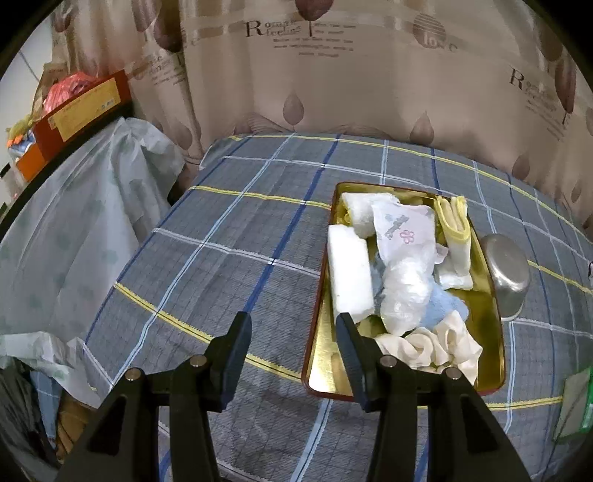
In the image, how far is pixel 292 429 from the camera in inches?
5.85

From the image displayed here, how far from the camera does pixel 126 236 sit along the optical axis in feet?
1.83

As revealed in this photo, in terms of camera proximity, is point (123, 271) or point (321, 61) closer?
point (123, 271)

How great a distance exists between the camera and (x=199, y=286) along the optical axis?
9.69 inches

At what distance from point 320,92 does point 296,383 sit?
0.50 meters

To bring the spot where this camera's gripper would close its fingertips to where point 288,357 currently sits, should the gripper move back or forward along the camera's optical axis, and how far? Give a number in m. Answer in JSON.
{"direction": "forward", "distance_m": 0.061}

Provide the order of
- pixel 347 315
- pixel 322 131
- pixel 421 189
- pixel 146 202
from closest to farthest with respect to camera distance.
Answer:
pixel 347 315, pixel 421 189, pixel 322 131, pixel 146 202

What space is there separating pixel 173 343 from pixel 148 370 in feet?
0.15

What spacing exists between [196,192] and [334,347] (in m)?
0.33

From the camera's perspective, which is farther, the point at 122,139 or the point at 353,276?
the point at 122,139

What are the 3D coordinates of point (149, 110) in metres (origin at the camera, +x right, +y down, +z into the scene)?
(-0.459, -0.465, 0.514)

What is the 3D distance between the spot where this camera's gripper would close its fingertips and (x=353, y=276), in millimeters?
53

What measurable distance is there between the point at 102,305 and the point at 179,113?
434 millimetres

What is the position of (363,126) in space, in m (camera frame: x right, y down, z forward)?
(0.153, -0.277, 0.417)

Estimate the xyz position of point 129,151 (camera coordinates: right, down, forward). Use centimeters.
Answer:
(-52.0, -33.1, 53.1)

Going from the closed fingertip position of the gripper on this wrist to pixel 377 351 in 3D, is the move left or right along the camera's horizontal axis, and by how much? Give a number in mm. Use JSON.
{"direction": "right", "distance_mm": 35}

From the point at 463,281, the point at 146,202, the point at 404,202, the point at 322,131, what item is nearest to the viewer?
the point at 463,281

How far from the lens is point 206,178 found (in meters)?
0.39

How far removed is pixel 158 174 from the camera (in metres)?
0.68

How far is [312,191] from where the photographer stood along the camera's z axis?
0.34m

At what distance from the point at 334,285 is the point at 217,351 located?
0.311 feet

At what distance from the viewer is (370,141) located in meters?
0.42

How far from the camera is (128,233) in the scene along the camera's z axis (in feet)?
1.84

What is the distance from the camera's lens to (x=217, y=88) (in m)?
0.39

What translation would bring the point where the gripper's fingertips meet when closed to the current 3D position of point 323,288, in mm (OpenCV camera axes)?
(27, -7, 61)

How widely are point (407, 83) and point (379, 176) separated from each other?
0.699 feet

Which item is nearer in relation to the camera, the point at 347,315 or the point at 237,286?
the point at 347,315
